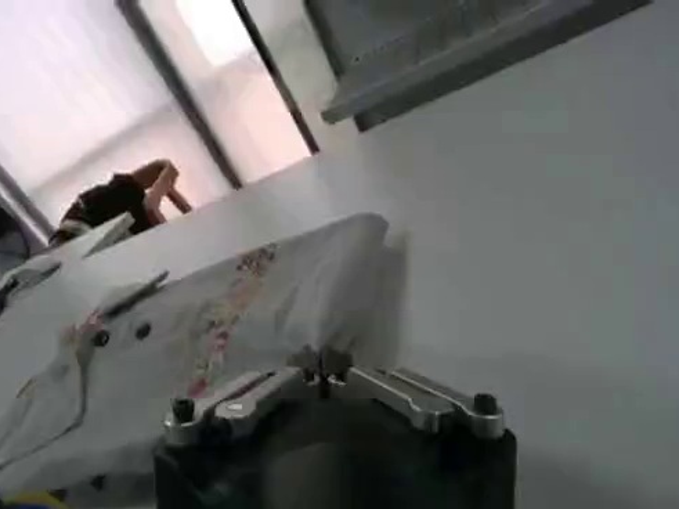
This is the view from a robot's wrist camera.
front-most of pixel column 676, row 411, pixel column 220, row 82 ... Pixel column 676, row 411
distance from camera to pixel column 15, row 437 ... 33.3 cm
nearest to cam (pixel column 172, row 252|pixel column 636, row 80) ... Pixel column 636, row 80
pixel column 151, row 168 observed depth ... 186.9 cm
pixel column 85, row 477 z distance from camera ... 24.9 cm
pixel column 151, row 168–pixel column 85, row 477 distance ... 181.1 cm
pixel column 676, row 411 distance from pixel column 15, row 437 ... 41.2 cm
